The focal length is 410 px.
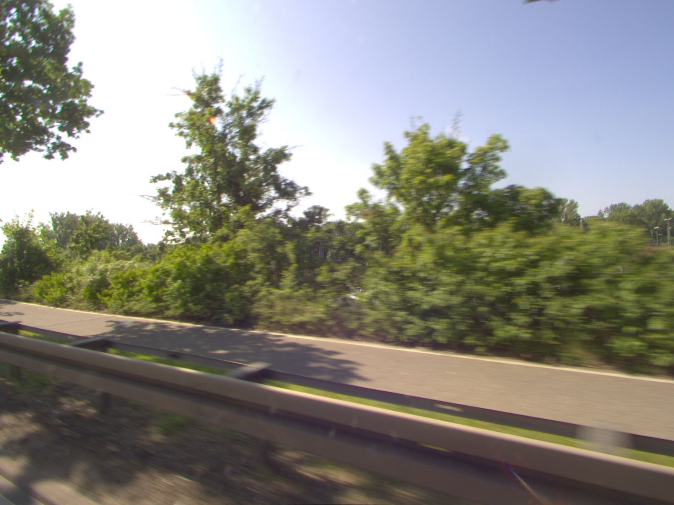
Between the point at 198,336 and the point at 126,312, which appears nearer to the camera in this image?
the point at 198,336

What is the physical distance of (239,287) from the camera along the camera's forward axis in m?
8.50

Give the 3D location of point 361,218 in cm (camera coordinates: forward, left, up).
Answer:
(807, -48, 64)

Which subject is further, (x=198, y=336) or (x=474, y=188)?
(x=474, y=188)

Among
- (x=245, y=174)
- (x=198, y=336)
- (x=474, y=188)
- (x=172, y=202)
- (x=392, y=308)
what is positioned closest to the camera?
(x=392, y=308)

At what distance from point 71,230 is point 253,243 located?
640 inches

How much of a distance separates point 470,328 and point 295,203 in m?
6.69

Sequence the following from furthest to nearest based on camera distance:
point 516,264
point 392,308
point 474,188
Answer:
1. point 474,188
2. point 392,308
3. point 516,264

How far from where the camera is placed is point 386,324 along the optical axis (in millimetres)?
6216

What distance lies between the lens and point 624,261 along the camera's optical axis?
529 cm

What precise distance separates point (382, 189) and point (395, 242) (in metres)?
1.41

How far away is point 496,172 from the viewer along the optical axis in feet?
30.1

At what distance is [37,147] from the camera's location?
8692mm

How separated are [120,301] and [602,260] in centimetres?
1014

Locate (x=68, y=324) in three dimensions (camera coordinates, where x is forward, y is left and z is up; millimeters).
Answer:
(8872, 5793, -1488)

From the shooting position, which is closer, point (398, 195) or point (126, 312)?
point (398, 195)

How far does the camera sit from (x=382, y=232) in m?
9.06

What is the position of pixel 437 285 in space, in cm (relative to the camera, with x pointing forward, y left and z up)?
(633, -153, -48)

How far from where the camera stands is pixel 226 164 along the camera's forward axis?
35.8 feet

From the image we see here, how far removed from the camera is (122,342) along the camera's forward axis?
271 inches

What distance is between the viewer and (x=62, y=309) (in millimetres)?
11537

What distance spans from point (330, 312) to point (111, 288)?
322 inches

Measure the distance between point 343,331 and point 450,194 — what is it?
3.63 meters
